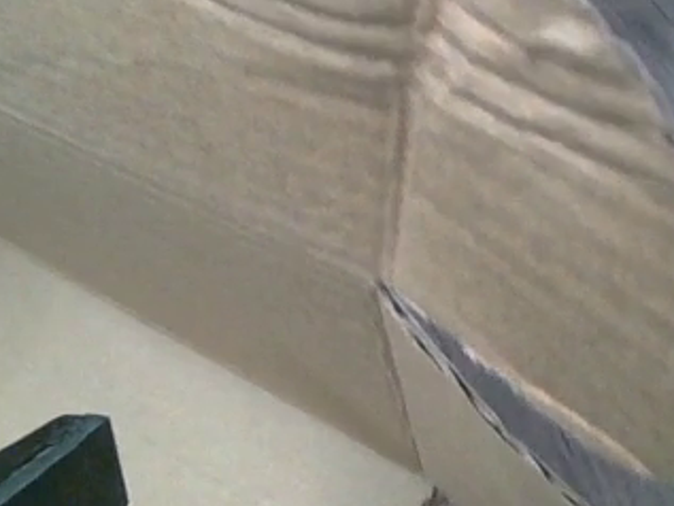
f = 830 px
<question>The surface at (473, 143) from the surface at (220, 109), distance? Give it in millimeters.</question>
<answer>About 29 mm, straight-line.</answer>
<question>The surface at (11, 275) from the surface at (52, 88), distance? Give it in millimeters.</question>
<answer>About 183 mm, straight-line.</answer>
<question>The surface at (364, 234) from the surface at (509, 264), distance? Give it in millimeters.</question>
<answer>About 19 mm, straight-line.</answer>
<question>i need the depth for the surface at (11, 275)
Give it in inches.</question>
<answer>Looks like 10.7 in.</answer>
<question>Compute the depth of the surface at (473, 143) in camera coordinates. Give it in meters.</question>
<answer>0.068 m, roughly.</answer>
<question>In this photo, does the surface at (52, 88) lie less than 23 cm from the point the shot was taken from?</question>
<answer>Yes.</answer>
